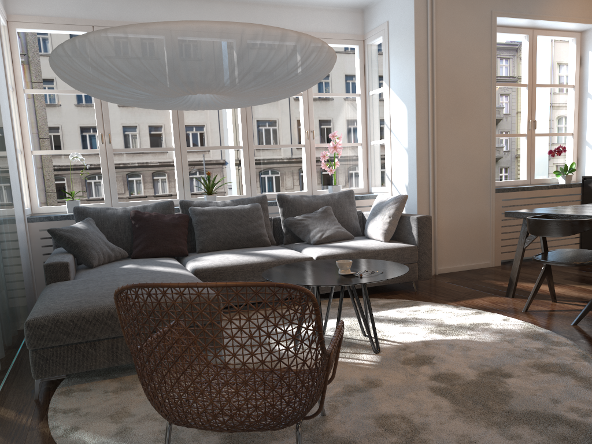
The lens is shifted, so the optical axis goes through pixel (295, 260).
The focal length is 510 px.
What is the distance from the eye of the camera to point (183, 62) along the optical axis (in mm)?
2161

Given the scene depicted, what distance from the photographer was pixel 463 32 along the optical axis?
4916 mm

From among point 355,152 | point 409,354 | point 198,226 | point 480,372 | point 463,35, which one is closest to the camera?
point 480,372

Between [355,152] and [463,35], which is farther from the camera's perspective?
[355,152]

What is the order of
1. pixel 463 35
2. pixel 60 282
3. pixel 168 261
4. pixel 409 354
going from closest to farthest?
pixel 409 354 < pixel 60 282 < pixel 168 261 < pixel 463 35

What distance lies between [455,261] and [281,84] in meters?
3.28

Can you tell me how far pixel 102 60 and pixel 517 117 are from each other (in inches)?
2362

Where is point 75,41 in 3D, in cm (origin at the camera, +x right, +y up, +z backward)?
(-93, 92, -215)

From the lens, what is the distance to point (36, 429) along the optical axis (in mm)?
2192

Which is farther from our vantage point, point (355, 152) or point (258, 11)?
point (355, 152)

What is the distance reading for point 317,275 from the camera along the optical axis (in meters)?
2.83

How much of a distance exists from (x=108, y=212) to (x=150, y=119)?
185 feet

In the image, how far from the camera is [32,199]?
15.1 feet

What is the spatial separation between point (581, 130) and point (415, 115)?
93.8 inches

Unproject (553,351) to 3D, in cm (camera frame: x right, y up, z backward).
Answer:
(140, -49, -278)

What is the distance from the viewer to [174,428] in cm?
211

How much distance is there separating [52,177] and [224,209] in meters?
58.0

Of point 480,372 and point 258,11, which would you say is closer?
point 480,372

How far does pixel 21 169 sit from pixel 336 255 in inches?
503

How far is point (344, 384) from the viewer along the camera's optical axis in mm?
2469

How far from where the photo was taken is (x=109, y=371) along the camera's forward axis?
9.30 feet

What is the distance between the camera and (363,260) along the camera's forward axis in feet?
10.7

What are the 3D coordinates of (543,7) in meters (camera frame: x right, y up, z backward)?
(2.53, 2.58, -5.22)
